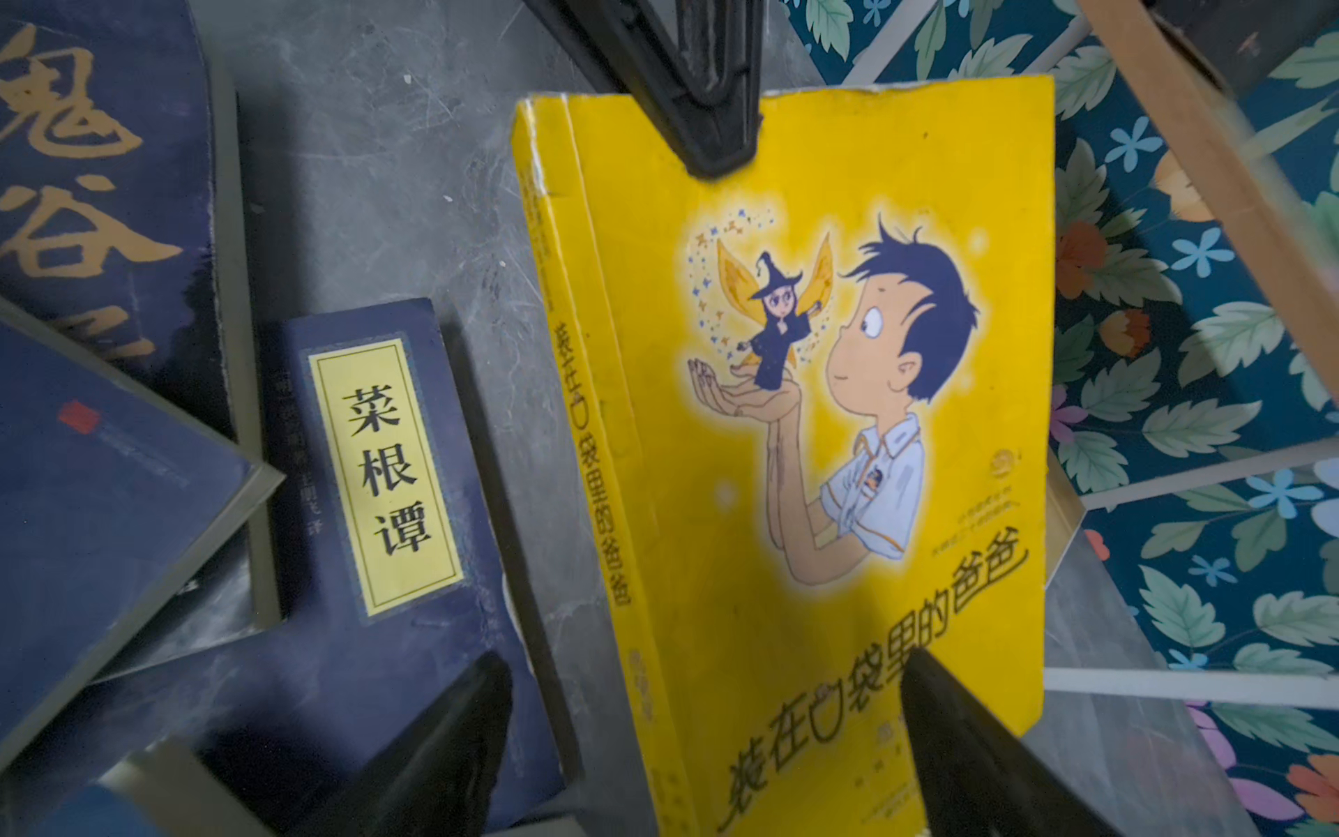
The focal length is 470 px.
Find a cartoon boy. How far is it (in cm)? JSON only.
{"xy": [899, 347], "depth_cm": 13.1}
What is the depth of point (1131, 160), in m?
0.374
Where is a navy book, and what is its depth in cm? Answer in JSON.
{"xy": [174, 492], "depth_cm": 12.0}
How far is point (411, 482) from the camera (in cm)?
17.5
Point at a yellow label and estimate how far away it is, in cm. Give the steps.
Pixel: (402, 542)
Endpoints: (353, 346), (416, 598)
Size in pixels = √((416 - 353)² + (598 - 346)²) = 260 px
Actual size ≈ 9.1 cm
Distance from the camera = focal length · actual size / size in pixels = 470 · 9.1 / 260 = 16.4 cm
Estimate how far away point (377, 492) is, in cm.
17.0
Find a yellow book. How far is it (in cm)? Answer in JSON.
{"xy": [802, 315], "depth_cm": 11.8}
